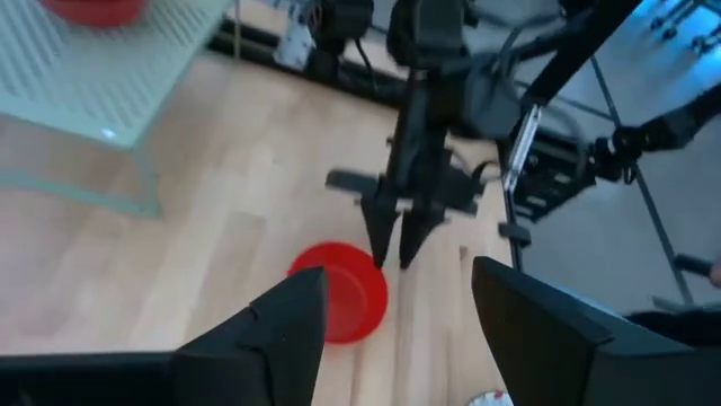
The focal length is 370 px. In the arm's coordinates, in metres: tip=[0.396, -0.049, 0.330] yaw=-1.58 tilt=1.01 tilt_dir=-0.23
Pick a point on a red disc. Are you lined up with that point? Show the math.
Red disc: at (356, 281)
Going straight down, the gripper lands: below the picture
Error right in the picture ≈ 0.086 m
Error up in the picture ≈ 0.141 m
Picture right, in the arm's axes = (cos(yaw), sin(yaw)) = (cos(-1.58), sin(-1.58)) = (-0.009, -1.000)
Picture up, in the arm's axes = (-sin(yaw), cos(yaw)) = (1.000, -0.009)
Move = error right · picture right + error up · picture up = 0.086 · (-0.009, -1.000) + 0.141 · (1.000, -0.009) = (0.140, -0.087) m
New position = tip + move = (0.396, -0.049) + (0.140, -0.087) = (0.536, -0.136) m
Length of the move = √(0.140² + (-0.087)²) = 0.165 m
Lined up (within 0.02 m)? 0.165 ≥ 0.02, so no
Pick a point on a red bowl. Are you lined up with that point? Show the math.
Red bowl: at (83, 16)
Going straight down, the gripper lands: below the picture
Error right in the picture ≈ -0.241 m
Error up in the picture ≈ 0.303 m
Picture right, in the arm's axes = (cos(yaw), sin(yaw)) = (cos(-1.58), sin(-1.58)) = (-0.009, -1.000)
Picture up, in the arm's axes = (-sin(yaw), cos(yaw)) = (1.000, -0.009)
Move = error right · picture right + error up · picture up = -0.241 · (-0.009, -1.000) + 0.303 · (1.000, -0.009) = (0.305, 0.238) m
New position = tip + move = (0.396, -0.049) + (0.305, 0.238) = (0.701, 0.189) m
Length of the move = √(0.305² + 0.238²) = 0.387 m
Lined up (within 0.02 m)? 0.387 ≥ 0.02, so no
